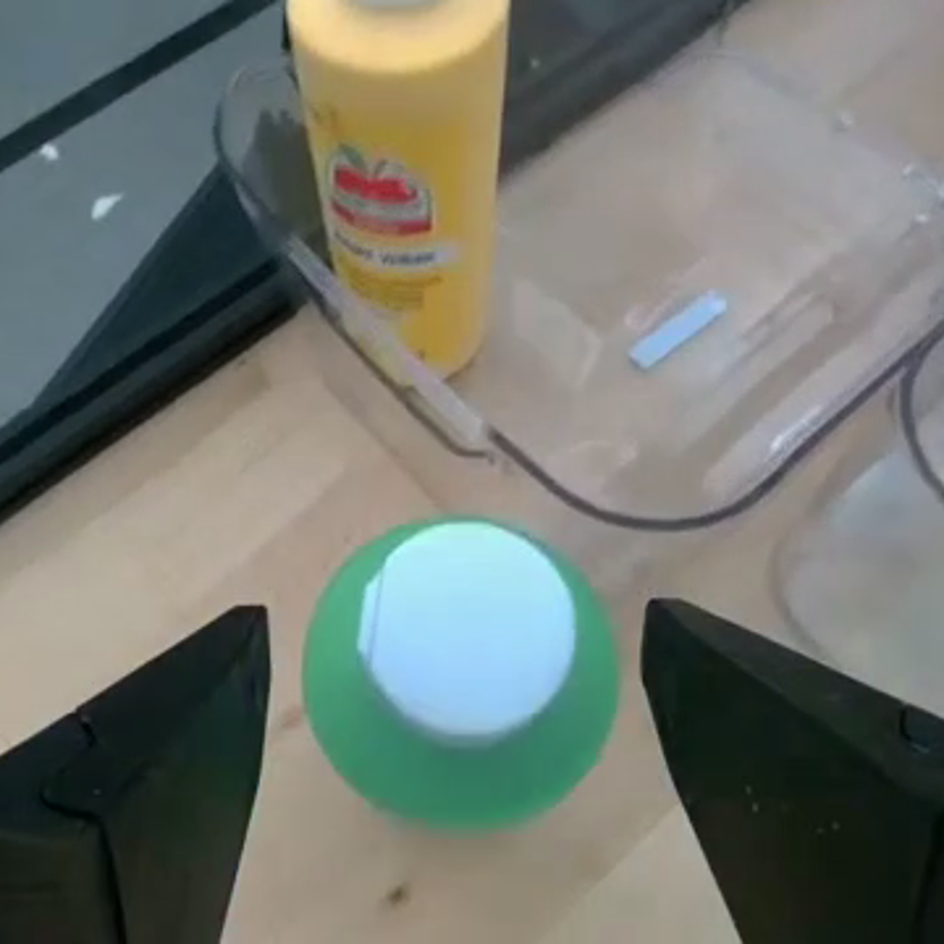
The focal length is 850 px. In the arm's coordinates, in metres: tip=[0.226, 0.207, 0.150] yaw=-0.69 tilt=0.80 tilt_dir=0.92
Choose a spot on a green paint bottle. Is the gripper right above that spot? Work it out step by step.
Green paint bottle: pixel (457, 688)
Going straight down, the gripper lands at: (449, 628)
Gap right in the image ≈ 0.001 m
Gap up in the image ≈ -0.009 m
Image right, in the arm's axes = (cos(yaw), sin(yaw)) = (cos(-0.69), sin(-0.69)) = (0.771, -0.637)
Image up, in the arm's axes = (-sin(yaw), cos(yaw)) = (0.637, 0.771)
Move = gap right · image right + gap up · image up = 0.001 · (0.771, -0.637) + (-0.009) · (0.637, 0.771) = (-0.005, -0.008) m
Goal = tip + move = (0.226, 0.207) + (-0.005, -0.008) = (0.221, 0.199) m
Length of the move = √((-0.005)² + (-0.008)²) = 0.009 m
Lined up (within 0.02 m)? 0.009 < 0.02, so yes
